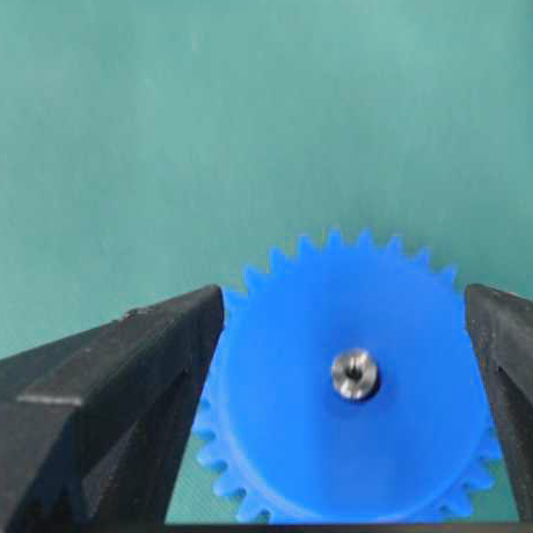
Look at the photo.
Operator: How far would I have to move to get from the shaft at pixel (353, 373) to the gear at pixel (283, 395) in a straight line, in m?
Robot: approximately 0.02m
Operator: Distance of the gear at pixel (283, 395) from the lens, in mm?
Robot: approximately 192mm
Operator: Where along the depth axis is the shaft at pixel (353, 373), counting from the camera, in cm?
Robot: approximately 19cm
